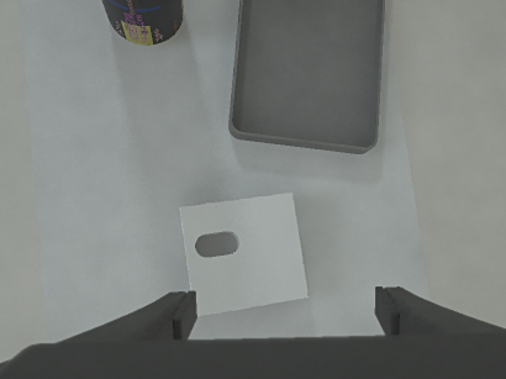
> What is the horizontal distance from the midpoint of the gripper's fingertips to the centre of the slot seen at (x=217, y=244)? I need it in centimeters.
3
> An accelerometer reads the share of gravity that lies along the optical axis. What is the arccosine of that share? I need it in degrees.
11
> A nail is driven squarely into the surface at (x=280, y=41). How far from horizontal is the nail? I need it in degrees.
90
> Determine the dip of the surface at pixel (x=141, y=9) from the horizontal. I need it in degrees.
90
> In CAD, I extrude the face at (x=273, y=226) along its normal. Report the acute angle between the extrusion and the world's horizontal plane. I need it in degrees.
90
